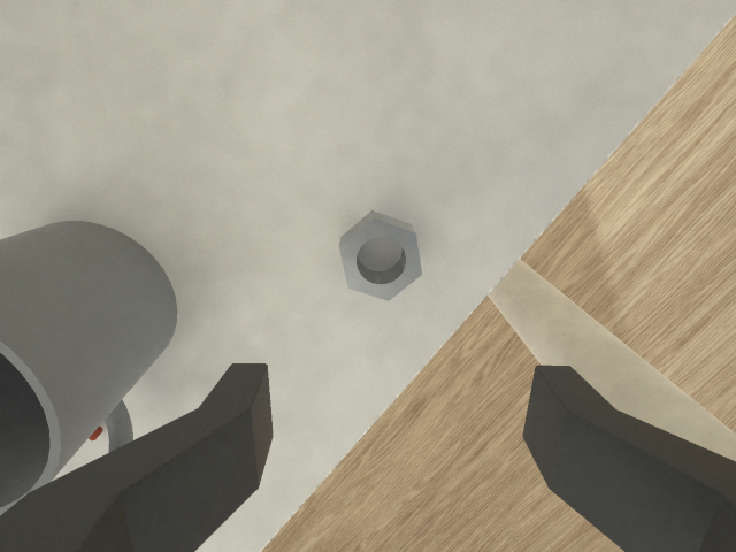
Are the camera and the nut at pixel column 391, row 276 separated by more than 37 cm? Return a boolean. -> False
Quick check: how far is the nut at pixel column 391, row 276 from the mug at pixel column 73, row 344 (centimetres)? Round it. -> Approx. 12 cm.
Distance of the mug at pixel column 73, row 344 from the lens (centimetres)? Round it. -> Approx. 13 cm.
